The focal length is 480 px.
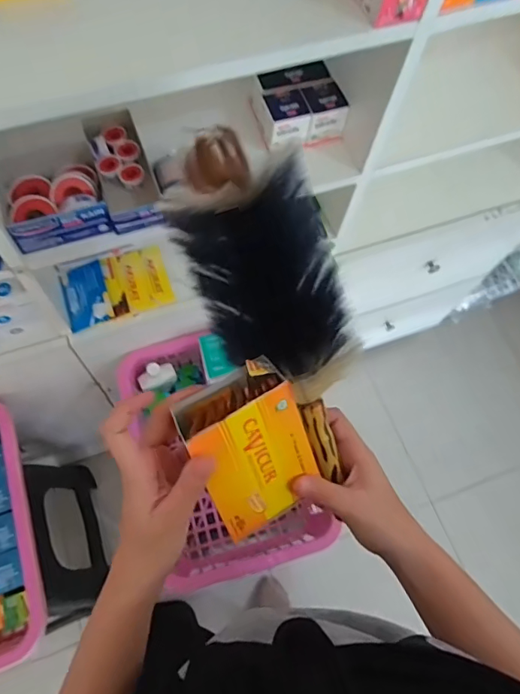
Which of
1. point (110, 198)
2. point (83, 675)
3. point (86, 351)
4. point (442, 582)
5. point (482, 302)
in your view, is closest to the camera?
point (83, 675)

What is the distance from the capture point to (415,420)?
2.063m

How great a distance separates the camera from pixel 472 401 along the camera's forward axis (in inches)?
73.39

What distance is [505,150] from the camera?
0.996m

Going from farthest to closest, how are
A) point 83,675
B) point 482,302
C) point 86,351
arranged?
point 482,302 → point 86,351 → point 83,675

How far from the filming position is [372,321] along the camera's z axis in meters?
1.300

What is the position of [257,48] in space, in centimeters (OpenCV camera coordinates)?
(-0.4, -37.4, 58.3)

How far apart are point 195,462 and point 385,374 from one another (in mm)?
1913

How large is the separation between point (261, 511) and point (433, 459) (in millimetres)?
1821

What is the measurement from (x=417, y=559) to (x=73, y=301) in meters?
0.645

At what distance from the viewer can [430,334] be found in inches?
76.49

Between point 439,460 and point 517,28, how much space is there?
5.107 ft

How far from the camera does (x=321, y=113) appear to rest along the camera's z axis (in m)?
0.649

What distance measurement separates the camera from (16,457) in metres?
0.798

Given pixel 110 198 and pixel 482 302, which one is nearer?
pixel 110 198

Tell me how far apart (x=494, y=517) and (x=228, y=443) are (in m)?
1.778

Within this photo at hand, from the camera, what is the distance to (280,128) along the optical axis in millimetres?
643

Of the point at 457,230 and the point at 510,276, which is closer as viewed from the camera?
the point at 457,230

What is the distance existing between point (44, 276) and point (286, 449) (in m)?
0.632

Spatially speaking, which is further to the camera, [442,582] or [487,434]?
[487,434]

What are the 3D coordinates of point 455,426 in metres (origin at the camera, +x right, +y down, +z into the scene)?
(0.760, 0.309, 1.936)

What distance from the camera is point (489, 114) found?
0.990 meters

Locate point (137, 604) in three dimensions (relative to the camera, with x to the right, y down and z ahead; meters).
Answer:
(-0.086, 0.178, 0.334)
